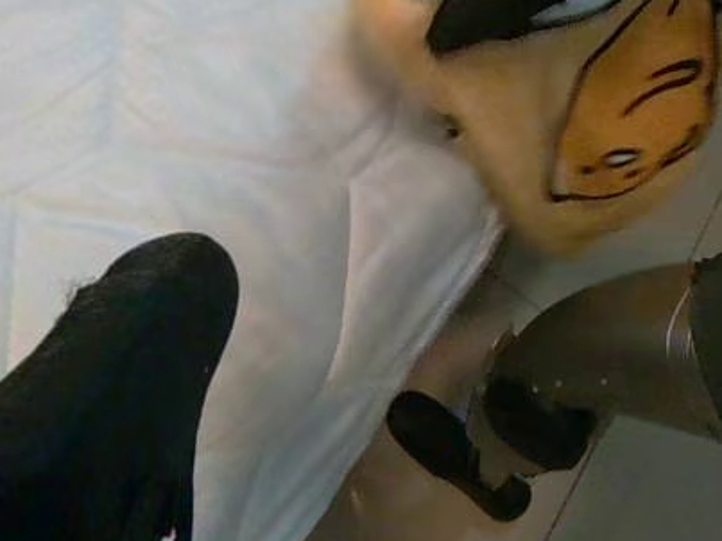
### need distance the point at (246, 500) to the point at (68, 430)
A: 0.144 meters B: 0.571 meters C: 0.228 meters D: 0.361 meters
C

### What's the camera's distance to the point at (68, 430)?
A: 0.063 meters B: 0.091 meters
A

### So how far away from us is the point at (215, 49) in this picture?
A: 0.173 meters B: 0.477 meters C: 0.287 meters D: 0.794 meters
C

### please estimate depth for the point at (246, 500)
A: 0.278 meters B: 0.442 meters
A

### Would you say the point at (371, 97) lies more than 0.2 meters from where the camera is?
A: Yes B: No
A

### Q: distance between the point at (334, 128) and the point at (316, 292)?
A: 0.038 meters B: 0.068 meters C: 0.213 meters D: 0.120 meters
B

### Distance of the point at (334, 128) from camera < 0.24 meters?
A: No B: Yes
A

